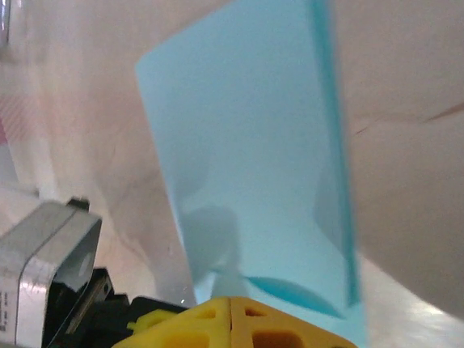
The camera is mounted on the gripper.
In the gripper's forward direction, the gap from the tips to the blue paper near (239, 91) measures 5.6 cm.
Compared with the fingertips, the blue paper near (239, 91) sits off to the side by 0.3 cm to the right.
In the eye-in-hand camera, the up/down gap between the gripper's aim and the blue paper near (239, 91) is 5.5 cm up.
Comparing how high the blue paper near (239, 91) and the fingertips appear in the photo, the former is higher.
